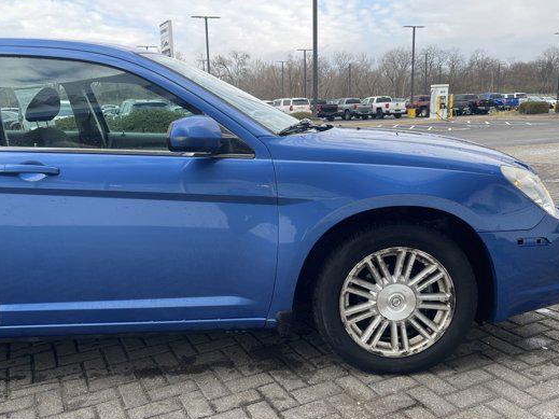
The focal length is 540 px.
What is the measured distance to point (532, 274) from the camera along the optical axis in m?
2.83

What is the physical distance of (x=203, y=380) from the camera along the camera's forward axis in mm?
2837

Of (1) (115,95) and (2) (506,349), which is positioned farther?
(2) (506,349)

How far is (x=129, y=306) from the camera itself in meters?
2.63

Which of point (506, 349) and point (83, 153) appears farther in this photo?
point (506, 349)

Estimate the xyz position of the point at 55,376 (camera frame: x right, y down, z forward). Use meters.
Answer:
(-1.21, 0.90, 2.89)

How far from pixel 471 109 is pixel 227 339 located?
1875 inches

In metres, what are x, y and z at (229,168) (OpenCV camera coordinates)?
(-0.23, -0.19, 2.57)

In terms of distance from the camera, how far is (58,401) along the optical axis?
264 cm

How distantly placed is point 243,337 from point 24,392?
4.14 feet

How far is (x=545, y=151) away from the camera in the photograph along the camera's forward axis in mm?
15209

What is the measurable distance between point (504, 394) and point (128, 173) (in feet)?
6.86

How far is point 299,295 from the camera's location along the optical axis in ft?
9.49

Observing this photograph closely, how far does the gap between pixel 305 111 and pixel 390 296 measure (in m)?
40.7

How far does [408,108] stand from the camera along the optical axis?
149ft

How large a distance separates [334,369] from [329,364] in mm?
64

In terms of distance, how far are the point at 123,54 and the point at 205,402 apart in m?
1.77

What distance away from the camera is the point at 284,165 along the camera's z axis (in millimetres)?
2612

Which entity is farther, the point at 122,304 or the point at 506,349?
the point at 506,349

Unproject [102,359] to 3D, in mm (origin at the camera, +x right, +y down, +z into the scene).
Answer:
(-1017, 862, 3085)

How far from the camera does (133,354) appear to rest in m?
3.13
